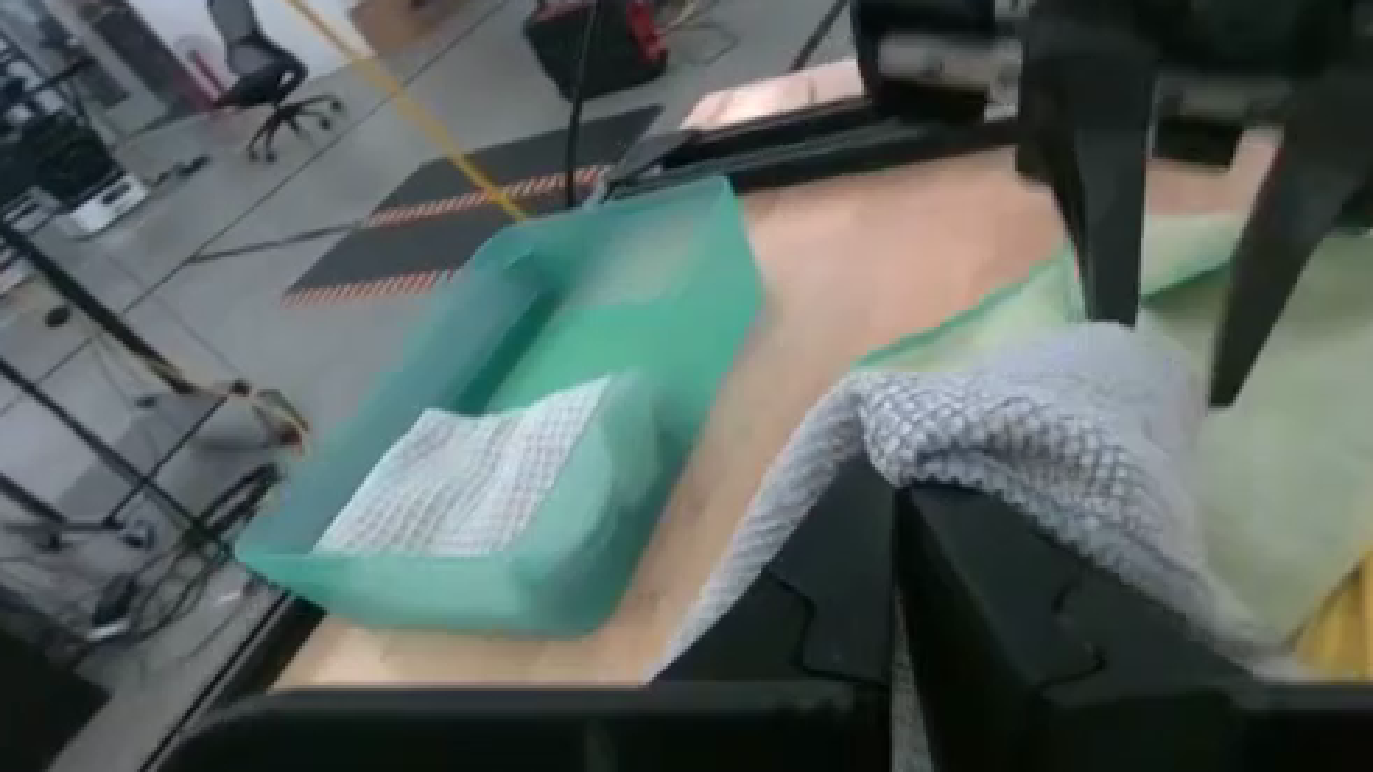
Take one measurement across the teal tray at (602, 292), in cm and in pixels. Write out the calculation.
True span ~ 26.8 cm
Edges: (385, 625), (735, 199)
Apparent span = sqrt((735 - 385)**2 + (625 - 199)**2) = 551 px
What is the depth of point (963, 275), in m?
0.460
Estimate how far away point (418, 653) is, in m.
0.415
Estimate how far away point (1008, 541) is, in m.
0.081
